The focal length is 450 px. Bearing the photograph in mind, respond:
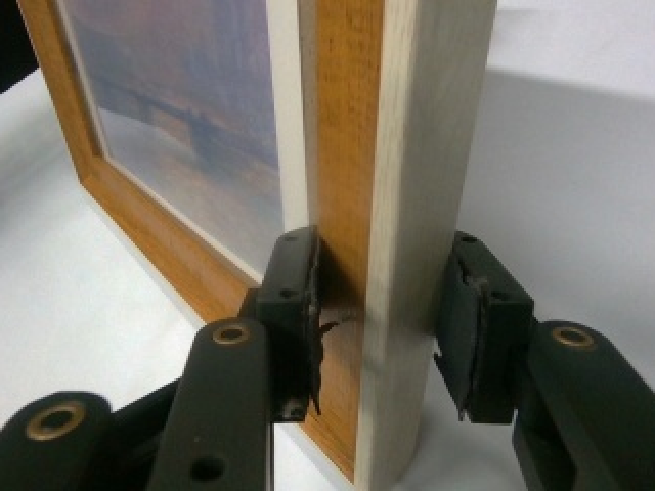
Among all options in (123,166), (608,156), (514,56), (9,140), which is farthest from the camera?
(9,140)

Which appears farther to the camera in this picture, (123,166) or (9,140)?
(9,140)

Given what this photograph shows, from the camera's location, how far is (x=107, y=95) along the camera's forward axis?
0.233 metres

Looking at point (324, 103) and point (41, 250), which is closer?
point (324, 103)

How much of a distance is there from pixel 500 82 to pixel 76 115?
0.236 m

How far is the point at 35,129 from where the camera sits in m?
0.385

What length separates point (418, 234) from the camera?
0.081m

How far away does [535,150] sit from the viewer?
0.180 metres

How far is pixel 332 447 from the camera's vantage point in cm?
11.7

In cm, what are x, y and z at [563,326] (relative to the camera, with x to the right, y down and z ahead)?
(3.8, 1.3, 7.1)

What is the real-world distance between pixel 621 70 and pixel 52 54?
0.942 feet

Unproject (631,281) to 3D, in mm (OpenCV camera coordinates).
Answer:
(94, 11, 136)

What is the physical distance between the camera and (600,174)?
16.2cm

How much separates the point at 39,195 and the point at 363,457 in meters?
0.307

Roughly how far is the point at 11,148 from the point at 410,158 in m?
0.424

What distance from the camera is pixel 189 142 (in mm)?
182

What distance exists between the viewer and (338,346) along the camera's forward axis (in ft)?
0.324

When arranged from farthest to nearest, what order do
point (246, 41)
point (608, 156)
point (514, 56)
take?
point (514, 56)
point (608, 156)
point (246, 41)

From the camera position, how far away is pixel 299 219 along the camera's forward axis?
10.2cm

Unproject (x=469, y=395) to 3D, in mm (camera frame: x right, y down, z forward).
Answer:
(25, 26, 77)

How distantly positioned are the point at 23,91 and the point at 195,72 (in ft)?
1.358
